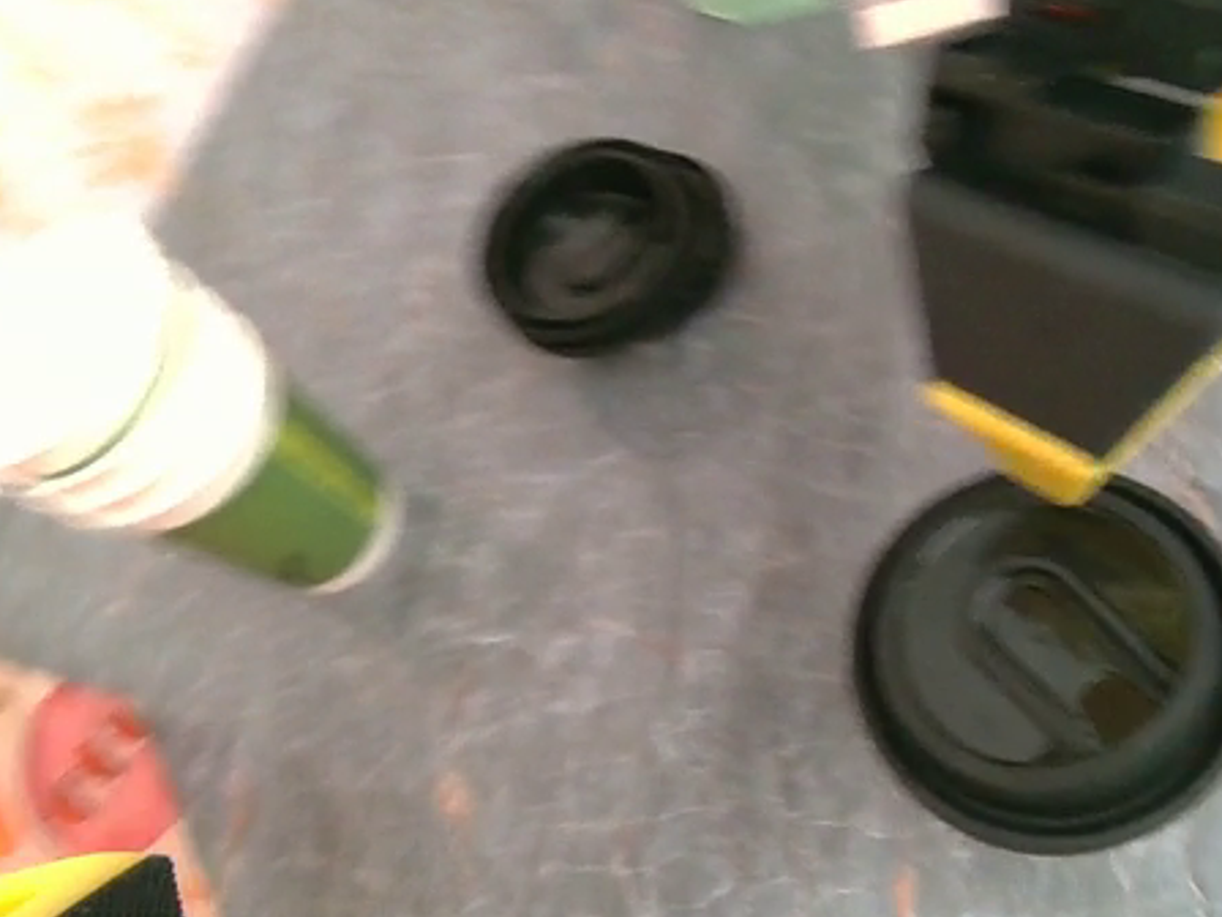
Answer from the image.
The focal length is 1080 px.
Operator: The black lid at x=606, y=249 less wide than 20 cm?
Robot: yep
